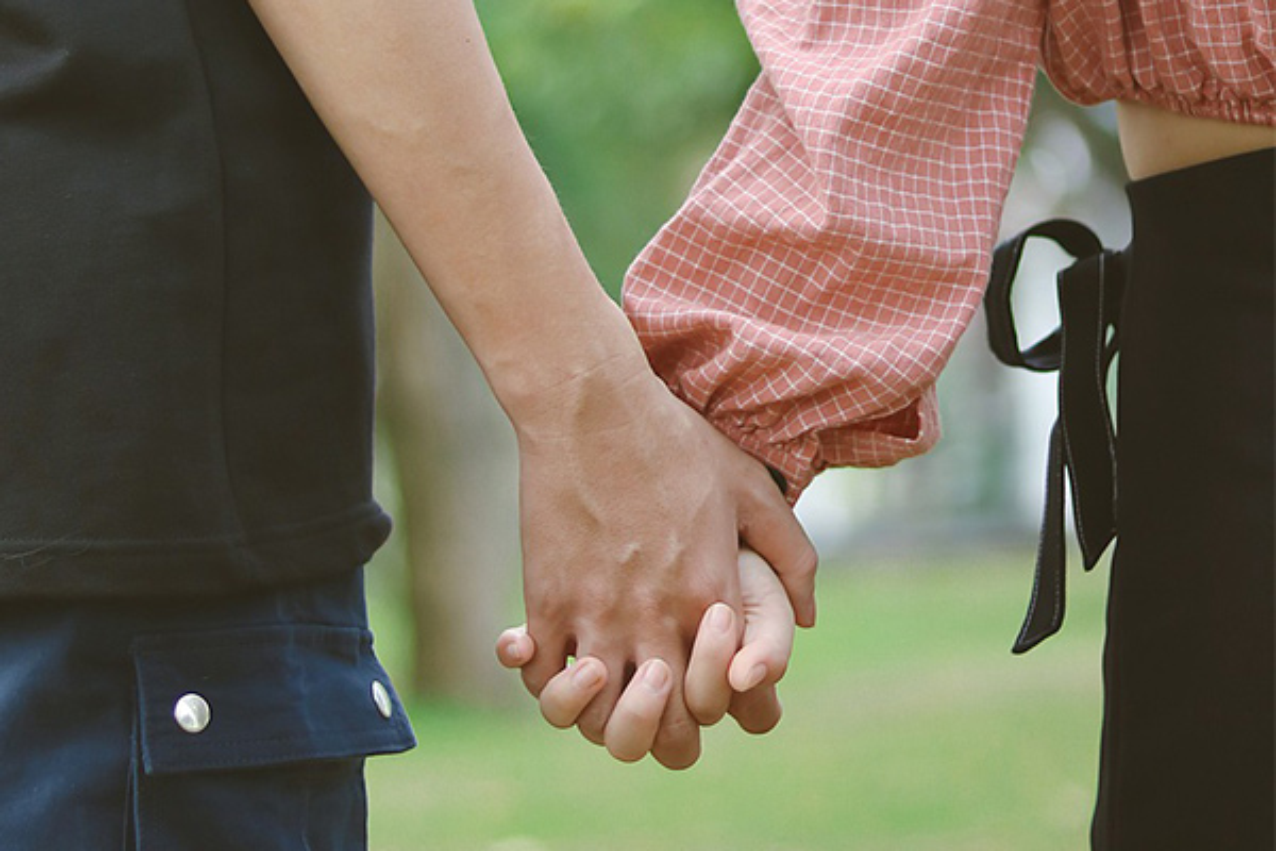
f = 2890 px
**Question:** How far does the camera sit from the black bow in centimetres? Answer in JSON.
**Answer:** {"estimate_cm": 117.2}

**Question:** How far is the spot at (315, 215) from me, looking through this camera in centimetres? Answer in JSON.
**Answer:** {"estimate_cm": 97.1}

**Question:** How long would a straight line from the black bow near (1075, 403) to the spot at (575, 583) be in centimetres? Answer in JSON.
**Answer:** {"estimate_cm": 23.2}

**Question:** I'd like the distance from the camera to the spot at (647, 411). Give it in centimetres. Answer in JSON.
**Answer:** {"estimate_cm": 106.9}

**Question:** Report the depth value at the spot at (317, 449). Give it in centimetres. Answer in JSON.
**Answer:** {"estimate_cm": 97.0}

